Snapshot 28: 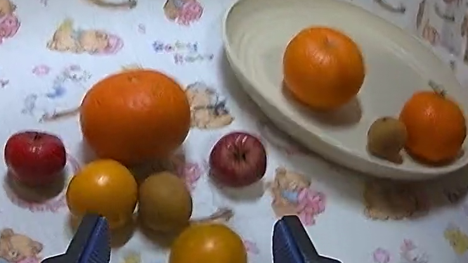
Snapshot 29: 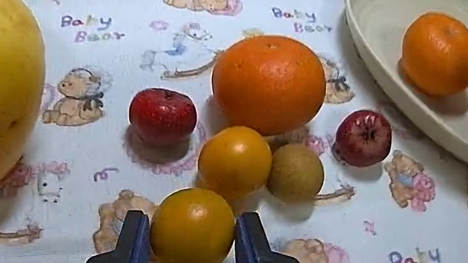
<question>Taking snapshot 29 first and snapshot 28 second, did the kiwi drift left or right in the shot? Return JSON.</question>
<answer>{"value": "left"}</answer>
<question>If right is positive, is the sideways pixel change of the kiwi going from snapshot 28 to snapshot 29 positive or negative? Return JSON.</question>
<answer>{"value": "positive"}</answer>
